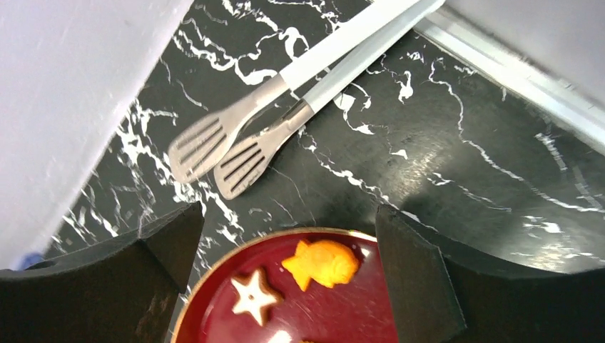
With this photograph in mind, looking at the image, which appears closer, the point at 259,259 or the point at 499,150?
the point at 499,150

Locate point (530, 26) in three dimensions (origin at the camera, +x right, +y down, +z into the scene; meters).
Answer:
(0.144, -0.094, 0.194)

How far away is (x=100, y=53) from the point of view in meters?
0.299

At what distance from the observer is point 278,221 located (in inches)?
10.62

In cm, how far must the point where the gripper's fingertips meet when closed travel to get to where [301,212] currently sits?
11.3

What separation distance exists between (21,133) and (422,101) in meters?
0.373

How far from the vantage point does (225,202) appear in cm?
29.1

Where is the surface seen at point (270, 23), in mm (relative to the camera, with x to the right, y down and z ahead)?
(-29, -136, 278)

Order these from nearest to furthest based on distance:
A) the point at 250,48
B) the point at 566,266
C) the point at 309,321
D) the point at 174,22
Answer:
the point at 566,266
the point at 309,321
the point at 250,48
the point at 174,22

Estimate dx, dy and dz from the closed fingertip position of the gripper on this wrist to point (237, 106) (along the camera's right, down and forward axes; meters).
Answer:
(-0.039, -0.066, 0.074)

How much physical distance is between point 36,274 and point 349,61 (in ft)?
0.730

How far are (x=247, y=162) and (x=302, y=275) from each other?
10.5cm

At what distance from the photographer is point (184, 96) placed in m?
0.315

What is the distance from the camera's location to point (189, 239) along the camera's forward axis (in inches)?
5.21

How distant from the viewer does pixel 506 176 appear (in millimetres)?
205

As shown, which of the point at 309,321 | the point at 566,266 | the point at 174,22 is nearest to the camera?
the point at 566,266

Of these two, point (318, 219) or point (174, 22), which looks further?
point (174, 22)

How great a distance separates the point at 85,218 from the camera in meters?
0.369

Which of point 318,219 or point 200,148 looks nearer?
point 200,148

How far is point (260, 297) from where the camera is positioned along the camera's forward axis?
257 mm

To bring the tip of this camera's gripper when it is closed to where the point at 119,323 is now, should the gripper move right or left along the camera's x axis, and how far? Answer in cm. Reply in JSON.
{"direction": "left", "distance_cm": 4.1}

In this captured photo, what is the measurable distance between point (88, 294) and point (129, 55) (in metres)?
0.318

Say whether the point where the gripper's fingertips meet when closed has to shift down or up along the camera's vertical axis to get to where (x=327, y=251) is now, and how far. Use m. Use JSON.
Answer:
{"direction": "down", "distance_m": 0.038}

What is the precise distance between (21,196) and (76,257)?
1.190ft

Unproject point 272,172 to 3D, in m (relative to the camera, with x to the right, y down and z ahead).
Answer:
(-0.027, -0.002, 0.274)

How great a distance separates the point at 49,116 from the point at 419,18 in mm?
352

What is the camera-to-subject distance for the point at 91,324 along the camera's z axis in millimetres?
71
